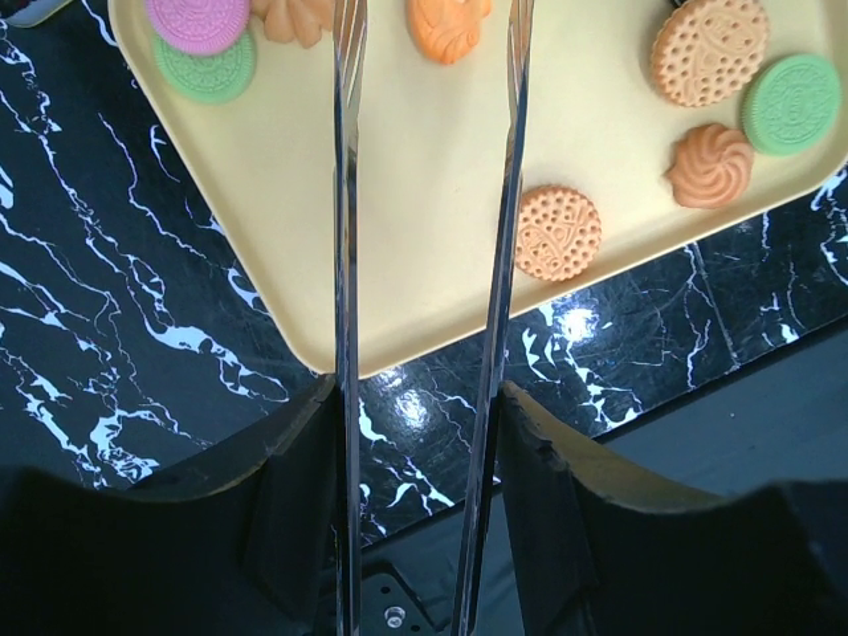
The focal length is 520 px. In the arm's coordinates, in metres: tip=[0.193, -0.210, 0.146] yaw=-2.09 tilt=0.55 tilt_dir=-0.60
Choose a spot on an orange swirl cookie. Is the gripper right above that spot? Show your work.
Orange swirl cookie: pixel (449, 27)
Going straight down, the gripper lands at: (410, 281)
Error right in the image ≈ 0.017 m
Error up in the image ≈ 0.118 m
Image right, in the arm's axes = (cos(yaw), sin(yaw)) = (cos(-2.09), sin(-2.09)) = (-0.496, -0.868)
Image up, in the arm's axes = (-sin(yaw), cos(yaw)) = (0.868, -0.496)
Move = error right × image right + error up × image up = 0.017 × (-0.496, -0.868) + 0.118 × (0.868, -0.496) = (0.094, -0.073) m
Target = tip + move = (0.193, -0.210) + (0.094, -0.073) = (0.287, -0.283) m
Length of the move = √(0.094² + (-0.073)²) = 0.119 m
Lined up (within 0.02 m)? 0.119 ≥ 0.02, so no
